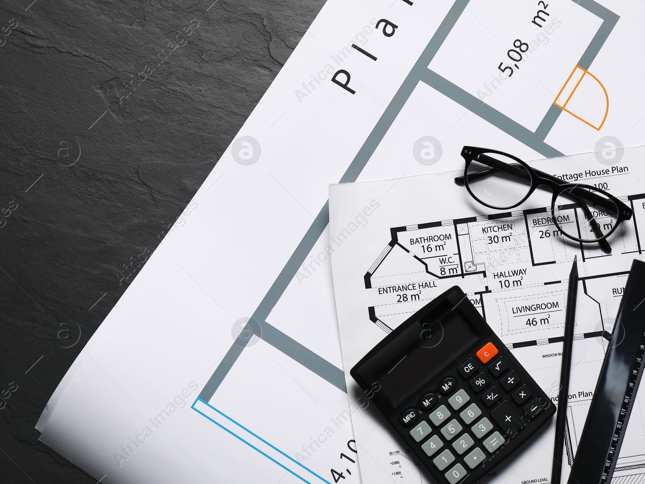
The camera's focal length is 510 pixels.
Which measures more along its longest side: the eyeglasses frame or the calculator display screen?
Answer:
the eyeglasses frame
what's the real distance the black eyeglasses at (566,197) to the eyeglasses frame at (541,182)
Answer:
1.0 in
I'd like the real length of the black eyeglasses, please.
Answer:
5.0 in
